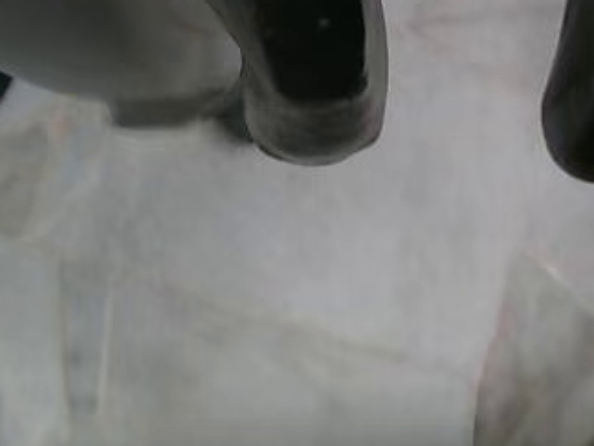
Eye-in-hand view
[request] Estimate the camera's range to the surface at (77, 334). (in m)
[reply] 0.643 metres
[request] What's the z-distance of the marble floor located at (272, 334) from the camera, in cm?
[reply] 62.9 centimetres
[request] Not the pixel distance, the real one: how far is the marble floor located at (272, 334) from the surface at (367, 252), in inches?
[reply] 4.2 inches
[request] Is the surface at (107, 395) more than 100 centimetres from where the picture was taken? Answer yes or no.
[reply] No
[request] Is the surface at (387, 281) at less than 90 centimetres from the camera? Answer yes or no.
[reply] Yes
